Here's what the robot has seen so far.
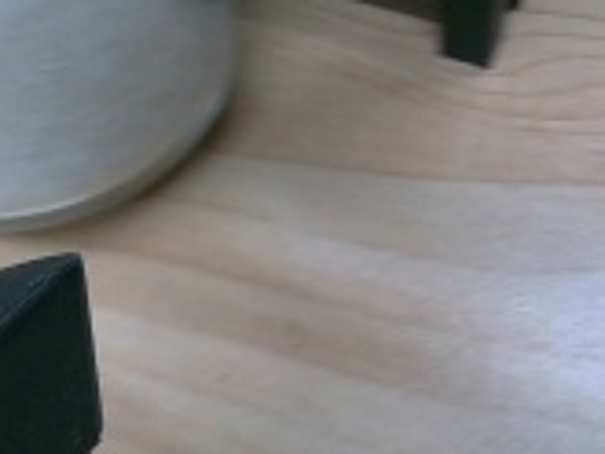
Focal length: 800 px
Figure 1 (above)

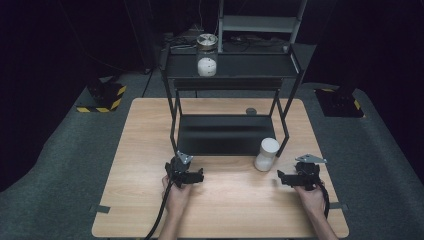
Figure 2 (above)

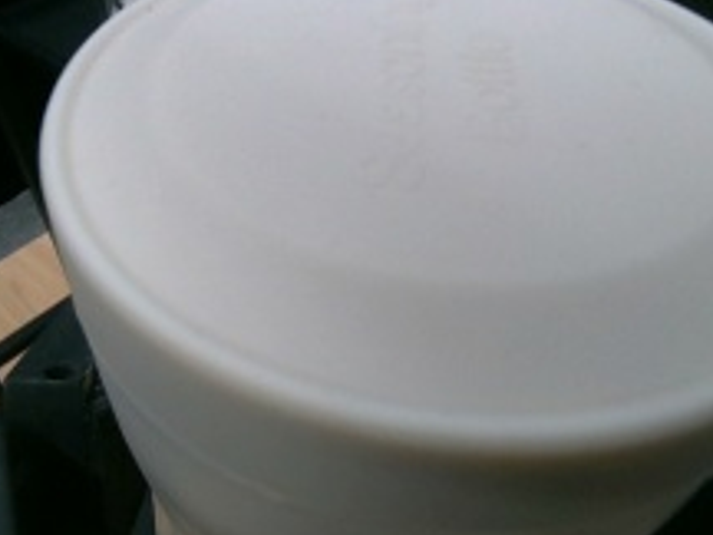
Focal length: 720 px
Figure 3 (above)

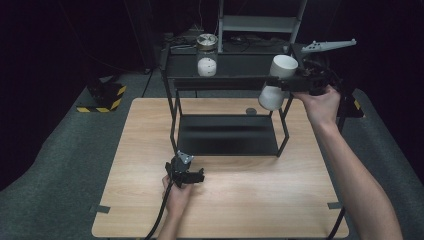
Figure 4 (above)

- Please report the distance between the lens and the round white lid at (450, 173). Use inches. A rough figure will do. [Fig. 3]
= 2
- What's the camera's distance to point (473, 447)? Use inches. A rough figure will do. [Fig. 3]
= 2
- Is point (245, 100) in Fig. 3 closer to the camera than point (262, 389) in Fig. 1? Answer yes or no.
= yes
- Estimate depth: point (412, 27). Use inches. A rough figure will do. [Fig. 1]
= 4
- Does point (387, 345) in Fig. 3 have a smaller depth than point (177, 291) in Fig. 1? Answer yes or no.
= yes
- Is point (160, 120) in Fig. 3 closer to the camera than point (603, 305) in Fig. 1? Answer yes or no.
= yes
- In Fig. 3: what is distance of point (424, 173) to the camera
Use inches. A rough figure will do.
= 2
